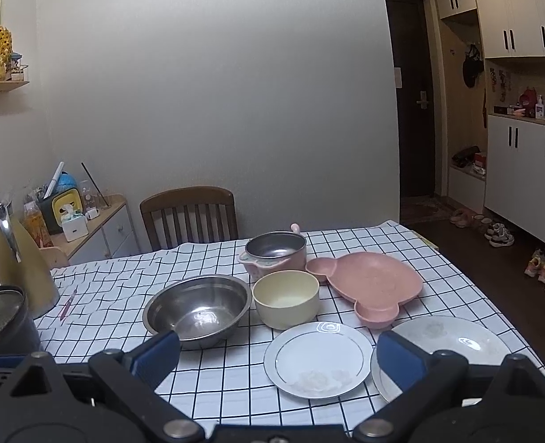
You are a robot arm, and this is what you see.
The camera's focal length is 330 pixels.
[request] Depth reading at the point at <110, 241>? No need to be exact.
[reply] 48 inches
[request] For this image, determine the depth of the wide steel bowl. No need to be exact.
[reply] 23 inches
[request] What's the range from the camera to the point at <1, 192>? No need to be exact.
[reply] 37 inches
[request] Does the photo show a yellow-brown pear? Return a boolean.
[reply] False
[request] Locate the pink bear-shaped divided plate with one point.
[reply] <369, 283>
